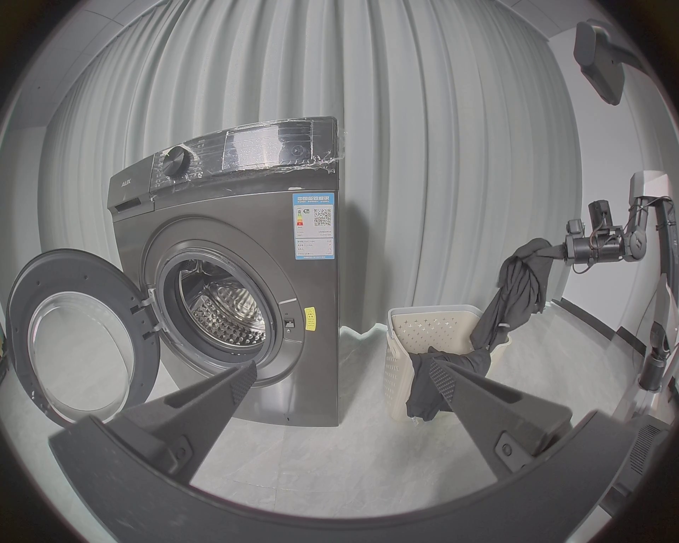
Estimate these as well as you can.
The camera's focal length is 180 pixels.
Need depth of the spot at (375, 127) from the camera. (in centimeters)

66.7 centimetres

Need depth of the spot at (277, 415) from the camera. (in centimeters)

48.4 centimetres

Need depth of the spot at (456, 215) from the camera. (in centimeters)

87.9 centimetres

Need depth of the spot at (444, 318) from the camera. (in centimeters)

65.0 centimetres

Need depth of the spot at (176, 266) from the camera. (in centimeters)

34.4 centimetres

Need depth of the spot at (401, 420) from the camera. (in centimeters)

52.6 centimetres

Compute the depth of the spot at (241, 150) in camera coordinates. (in centimeters)

24.6 centimetres

